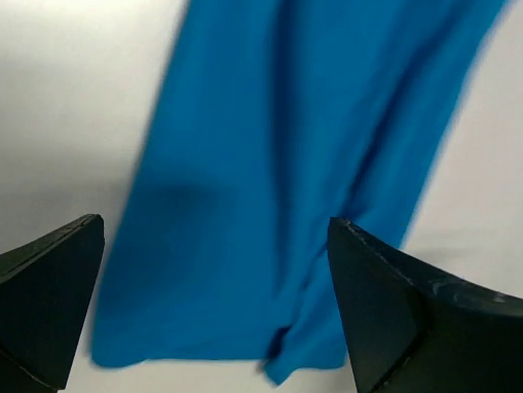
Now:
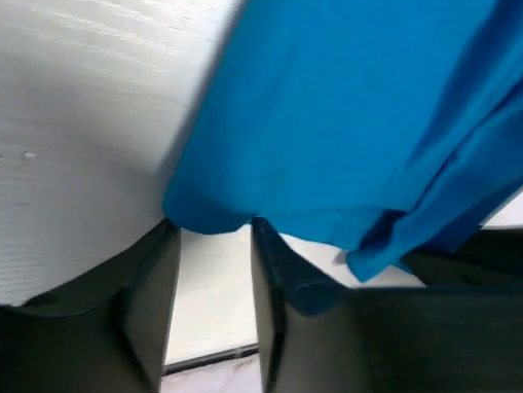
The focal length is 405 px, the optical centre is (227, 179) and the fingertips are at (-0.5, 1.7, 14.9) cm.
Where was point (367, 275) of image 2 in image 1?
[281, 378]
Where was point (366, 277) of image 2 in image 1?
[281, 379]
